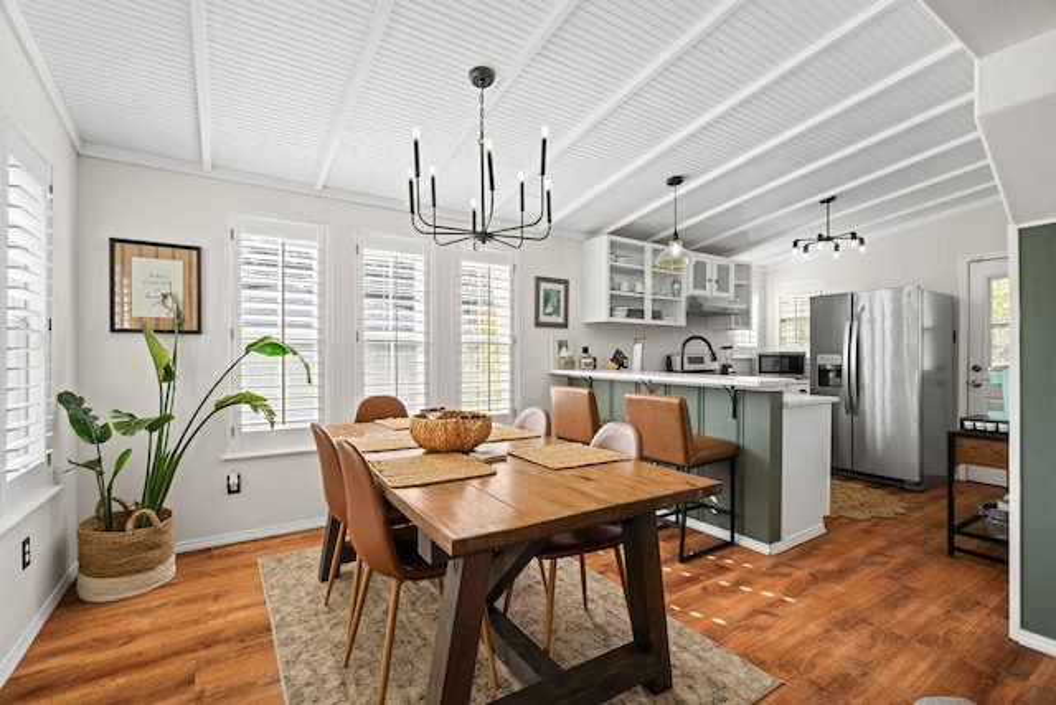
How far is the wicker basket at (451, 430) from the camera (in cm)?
212.1
